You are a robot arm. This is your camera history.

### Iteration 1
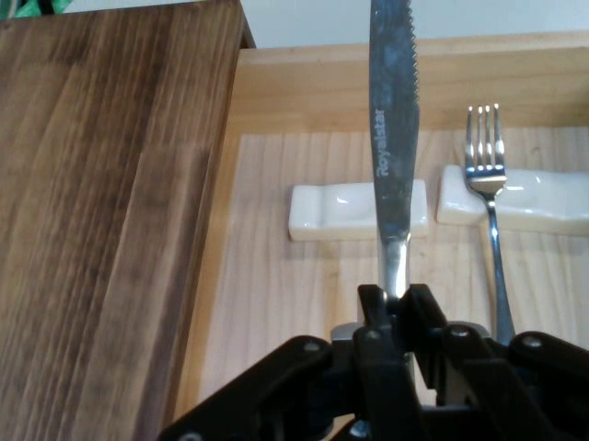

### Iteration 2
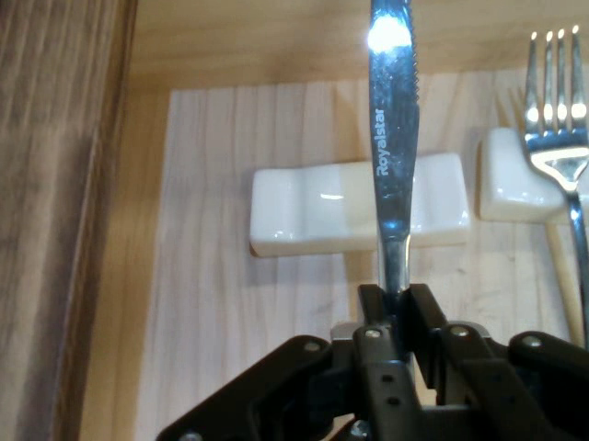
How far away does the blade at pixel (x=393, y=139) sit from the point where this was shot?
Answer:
17 centimetres
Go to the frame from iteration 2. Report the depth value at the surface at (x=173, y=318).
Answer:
29 centimetres
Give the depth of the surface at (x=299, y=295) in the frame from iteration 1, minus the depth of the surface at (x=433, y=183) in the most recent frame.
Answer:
16 centimetres
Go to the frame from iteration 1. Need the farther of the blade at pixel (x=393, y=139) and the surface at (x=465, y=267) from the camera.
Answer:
the surface at (x=465, y=267)
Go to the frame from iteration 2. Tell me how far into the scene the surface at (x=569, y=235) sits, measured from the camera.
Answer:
26 centimetres
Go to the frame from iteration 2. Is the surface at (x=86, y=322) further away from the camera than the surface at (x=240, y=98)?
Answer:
no
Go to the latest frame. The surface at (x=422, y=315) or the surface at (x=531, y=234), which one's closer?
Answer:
the surface at (x=422, y=315)
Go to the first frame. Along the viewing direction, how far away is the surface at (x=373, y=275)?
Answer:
42 centimetres
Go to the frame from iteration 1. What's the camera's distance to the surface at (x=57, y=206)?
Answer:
37 centimetres
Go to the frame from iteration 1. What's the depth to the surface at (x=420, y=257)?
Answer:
42 centimetres
